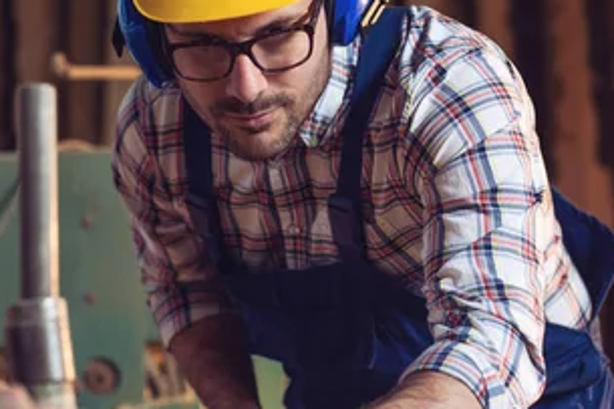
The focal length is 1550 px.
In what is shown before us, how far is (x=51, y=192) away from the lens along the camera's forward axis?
116 centimetres

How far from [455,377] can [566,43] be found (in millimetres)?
4179

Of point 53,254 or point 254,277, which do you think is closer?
point 53,254

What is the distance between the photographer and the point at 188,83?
2149 millimetres

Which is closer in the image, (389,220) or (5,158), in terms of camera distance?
(389,220)

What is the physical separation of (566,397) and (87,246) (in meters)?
1.27

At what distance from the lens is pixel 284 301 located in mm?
2451

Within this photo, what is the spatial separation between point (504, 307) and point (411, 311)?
53 centimetres

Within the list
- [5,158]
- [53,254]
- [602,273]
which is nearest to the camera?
[53,254]

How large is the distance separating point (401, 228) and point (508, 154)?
0.31m

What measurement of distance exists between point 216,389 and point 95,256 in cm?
97

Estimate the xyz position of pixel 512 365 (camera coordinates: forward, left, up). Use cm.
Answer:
(184, -24, -19)

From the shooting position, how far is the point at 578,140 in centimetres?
564

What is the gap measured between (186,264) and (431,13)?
59 cm

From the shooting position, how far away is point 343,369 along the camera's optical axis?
8.25 feet

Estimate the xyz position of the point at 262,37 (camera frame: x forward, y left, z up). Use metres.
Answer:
(2.08, 0.06, 0.22)

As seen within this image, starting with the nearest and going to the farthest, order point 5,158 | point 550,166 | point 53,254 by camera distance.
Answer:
point 53,254
point 5,158
point 550,166

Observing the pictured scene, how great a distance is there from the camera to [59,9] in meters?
6.10

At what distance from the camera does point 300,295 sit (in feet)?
7.95

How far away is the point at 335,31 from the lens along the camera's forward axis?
2.16 metres

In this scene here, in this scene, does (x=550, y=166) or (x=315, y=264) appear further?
(x=550, y=166)

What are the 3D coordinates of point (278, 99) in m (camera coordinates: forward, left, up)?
(2.12, 0.04, 0.14)

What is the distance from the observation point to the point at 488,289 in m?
1.88
